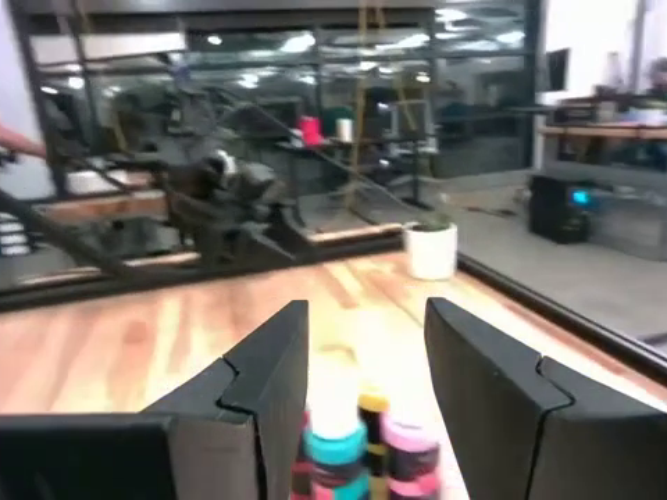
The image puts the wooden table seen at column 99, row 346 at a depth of 1.8 feet.
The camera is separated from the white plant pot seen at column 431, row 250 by 2.2 feet.
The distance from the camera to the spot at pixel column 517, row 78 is 16.9 feet.
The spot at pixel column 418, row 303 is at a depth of 2.0 feet.
